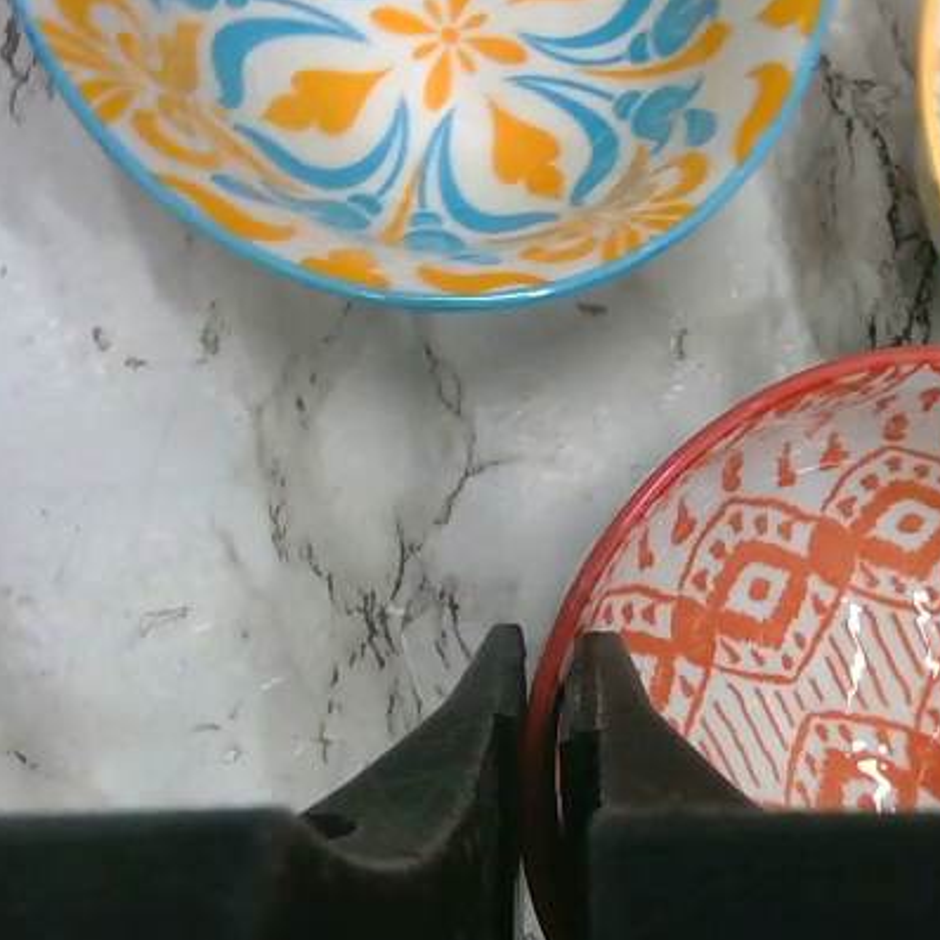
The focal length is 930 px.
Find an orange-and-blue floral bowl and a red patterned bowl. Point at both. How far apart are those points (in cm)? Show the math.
Orange-and-blue floral bowl: at (428, 133), depth ≈ 17.5 cm
Red patterned bowl: at (910, 584), depth ≈ 16.8 cm
Offset in the image plane ≈ 12.3 cm
Depth offset = 17.5 − 16.8 = 0.7 cm
Straight-line distance = √(offset in the image plane² + depth offset²) = √(12.3² + 0.7²) = 12.3 cm
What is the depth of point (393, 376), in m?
0.184
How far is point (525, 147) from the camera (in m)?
0.176
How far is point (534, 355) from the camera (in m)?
0.188
